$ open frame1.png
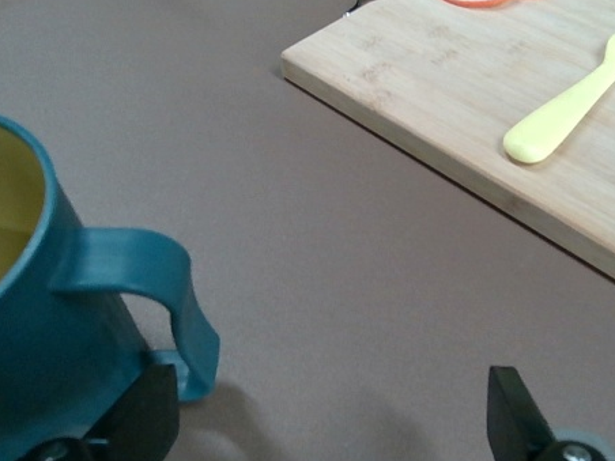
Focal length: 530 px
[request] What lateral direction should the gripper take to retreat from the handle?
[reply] Right
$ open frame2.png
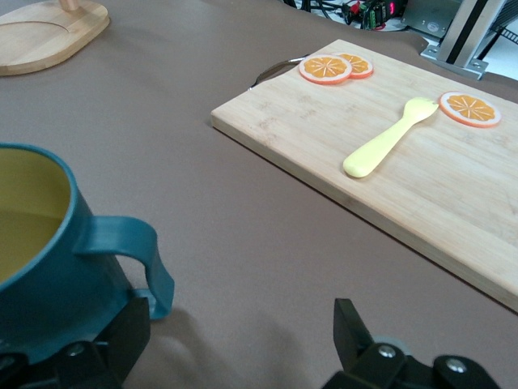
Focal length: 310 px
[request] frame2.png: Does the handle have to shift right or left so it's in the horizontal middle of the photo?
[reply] Right
